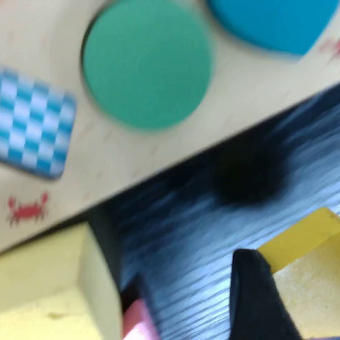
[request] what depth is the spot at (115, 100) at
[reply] 11.4 cm
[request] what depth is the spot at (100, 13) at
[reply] 11.3 cm
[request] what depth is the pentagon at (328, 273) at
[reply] 11.5 cm
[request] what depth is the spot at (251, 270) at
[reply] 10.0 cm
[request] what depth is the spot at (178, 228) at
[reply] 14.7 cm
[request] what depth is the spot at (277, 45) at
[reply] 11.5 cm
